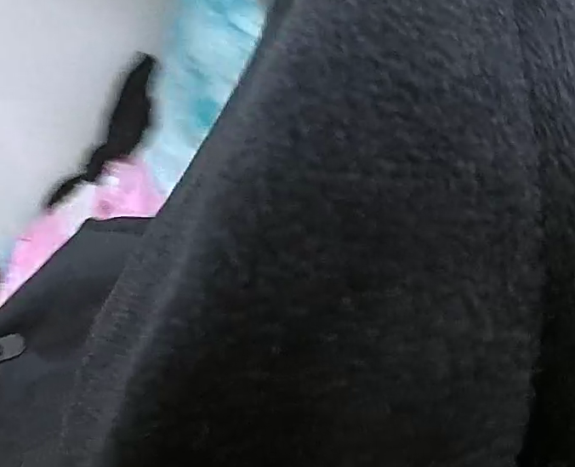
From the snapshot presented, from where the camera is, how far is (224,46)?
740 millimetres

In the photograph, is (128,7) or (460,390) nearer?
(460,390)

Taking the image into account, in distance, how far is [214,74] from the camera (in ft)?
2.503

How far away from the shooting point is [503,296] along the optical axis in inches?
2.37

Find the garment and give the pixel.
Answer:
(402, 215)

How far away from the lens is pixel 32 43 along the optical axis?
1.013 metres

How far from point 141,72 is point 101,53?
0.103 metres

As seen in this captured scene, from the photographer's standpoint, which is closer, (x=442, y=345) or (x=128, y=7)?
(x=442, y=345)

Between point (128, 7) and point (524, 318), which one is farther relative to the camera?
point (128, 7)

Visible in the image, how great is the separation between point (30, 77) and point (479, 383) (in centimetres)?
123.7

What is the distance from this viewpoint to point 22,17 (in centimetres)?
96.7

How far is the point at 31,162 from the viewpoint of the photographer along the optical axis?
4.001 feet

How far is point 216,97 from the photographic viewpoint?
77.1 centimetres

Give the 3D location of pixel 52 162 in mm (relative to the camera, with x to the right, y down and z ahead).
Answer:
(-587, -190, 1224)

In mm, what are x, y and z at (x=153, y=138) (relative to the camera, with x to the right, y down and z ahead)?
(-251, -185, 969)

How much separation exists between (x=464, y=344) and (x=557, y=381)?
0.015m

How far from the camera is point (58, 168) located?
1.236 metres
